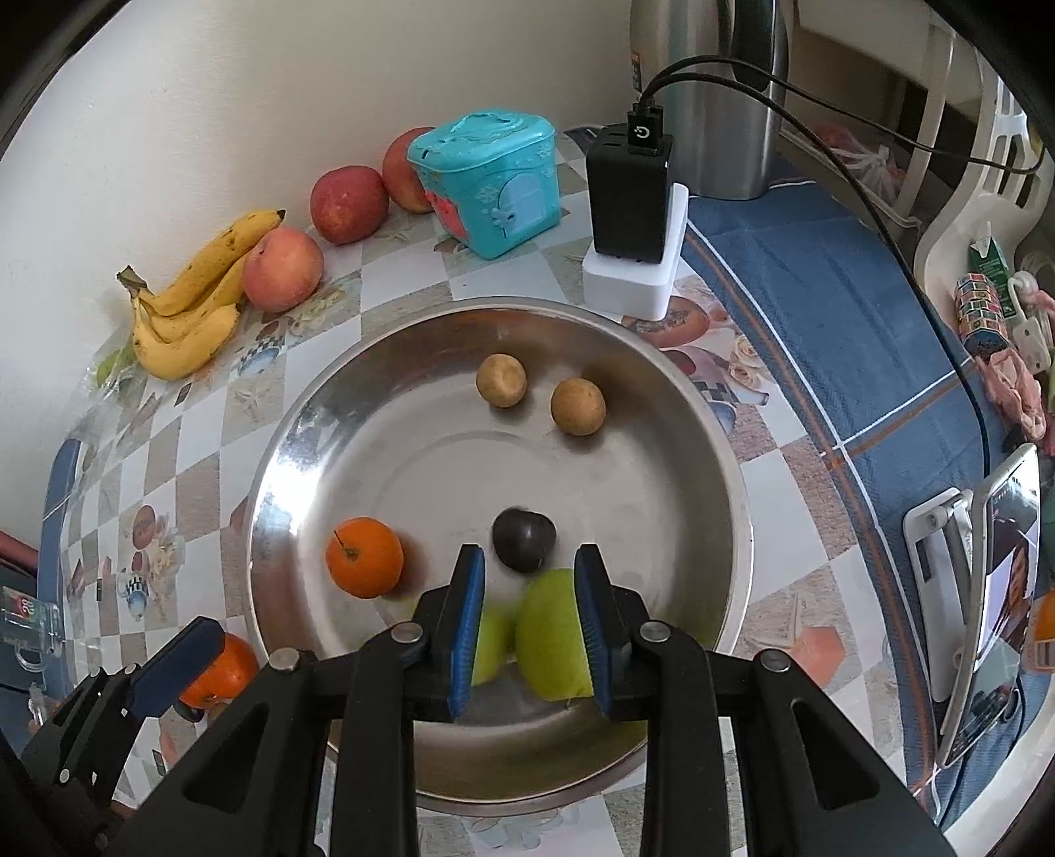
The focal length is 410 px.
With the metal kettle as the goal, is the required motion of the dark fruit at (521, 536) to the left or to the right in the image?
right
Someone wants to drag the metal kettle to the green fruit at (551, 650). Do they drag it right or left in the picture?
left
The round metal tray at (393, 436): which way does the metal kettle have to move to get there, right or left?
left
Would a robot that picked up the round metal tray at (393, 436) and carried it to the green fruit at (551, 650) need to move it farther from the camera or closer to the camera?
closer
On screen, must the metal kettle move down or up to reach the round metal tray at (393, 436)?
down
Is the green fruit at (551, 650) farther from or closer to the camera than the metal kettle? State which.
closer
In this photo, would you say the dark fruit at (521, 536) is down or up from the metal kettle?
down
